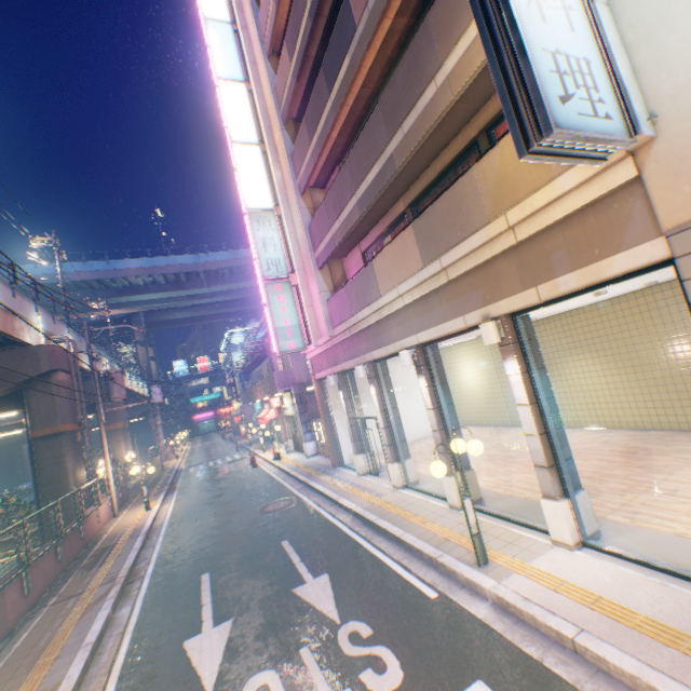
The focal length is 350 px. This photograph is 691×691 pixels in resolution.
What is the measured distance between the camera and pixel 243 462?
26.0m

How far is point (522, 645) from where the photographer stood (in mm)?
4566

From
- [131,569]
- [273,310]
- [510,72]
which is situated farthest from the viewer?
[273,310]

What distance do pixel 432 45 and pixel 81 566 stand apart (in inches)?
670

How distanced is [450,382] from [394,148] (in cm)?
1384

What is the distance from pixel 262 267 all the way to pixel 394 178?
8.46 m

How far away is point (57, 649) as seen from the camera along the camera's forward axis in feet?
22.1

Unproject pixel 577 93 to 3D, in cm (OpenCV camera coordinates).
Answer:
(231, -251, 345)

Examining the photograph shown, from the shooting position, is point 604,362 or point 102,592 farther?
point 604,362

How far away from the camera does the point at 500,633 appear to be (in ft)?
15.9

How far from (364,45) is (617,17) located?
6104mm

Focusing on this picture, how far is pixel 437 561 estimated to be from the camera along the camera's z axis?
6.68 m

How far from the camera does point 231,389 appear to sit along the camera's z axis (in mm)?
43062

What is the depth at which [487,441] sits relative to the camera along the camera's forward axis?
14438 mm

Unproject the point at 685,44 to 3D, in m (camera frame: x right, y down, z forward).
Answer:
(3.67, -3.25, 3.73)

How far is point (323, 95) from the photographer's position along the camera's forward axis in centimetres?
1070

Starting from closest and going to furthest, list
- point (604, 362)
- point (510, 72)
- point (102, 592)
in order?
point (510, 72), point (102, 592), point (604, 362)

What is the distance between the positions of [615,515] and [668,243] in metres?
5.40

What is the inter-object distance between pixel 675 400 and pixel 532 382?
25.1ft

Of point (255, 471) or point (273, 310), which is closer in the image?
point (273, 310)

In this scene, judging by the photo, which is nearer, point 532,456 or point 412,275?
point 532,456

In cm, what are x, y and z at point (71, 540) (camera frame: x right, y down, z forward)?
(-943, 671, 1190)

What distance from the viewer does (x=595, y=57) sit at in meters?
3.74
